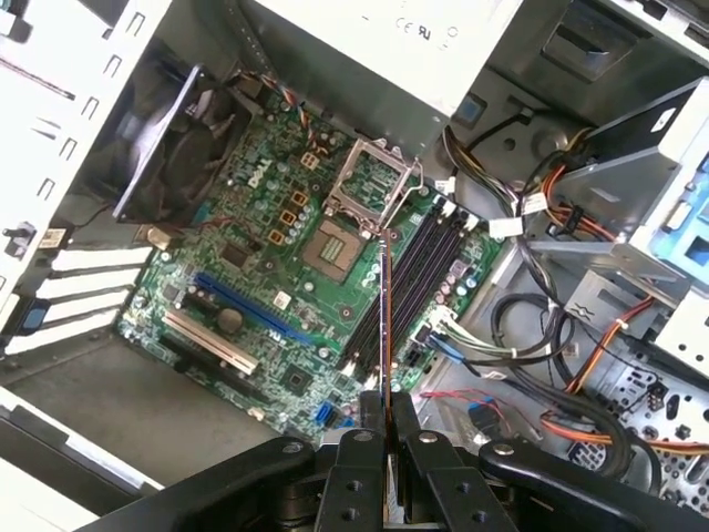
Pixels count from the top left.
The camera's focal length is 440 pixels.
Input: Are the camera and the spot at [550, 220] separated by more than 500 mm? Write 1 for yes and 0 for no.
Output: 0
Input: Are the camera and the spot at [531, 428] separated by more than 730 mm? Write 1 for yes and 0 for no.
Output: 0
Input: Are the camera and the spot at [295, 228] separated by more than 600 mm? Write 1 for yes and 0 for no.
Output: 0
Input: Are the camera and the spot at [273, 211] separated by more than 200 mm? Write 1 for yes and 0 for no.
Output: 1
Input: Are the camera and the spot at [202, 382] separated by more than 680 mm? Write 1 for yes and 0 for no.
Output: 0
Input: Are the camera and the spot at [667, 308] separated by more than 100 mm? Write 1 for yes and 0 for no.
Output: 1
